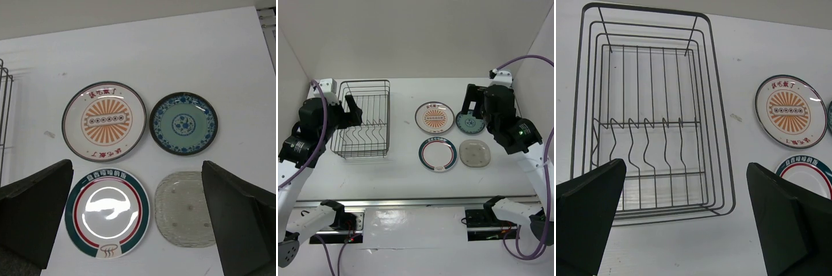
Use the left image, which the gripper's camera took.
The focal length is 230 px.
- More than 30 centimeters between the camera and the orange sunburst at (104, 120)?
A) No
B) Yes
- B
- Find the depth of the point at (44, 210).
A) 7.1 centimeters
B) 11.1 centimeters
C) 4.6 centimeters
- B
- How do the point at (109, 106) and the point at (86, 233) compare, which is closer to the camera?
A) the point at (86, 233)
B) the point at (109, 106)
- A
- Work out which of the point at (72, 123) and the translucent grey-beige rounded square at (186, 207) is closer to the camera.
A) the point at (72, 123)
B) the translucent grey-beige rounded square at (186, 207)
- B
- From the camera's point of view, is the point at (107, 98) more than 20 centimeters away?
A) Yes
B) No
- A
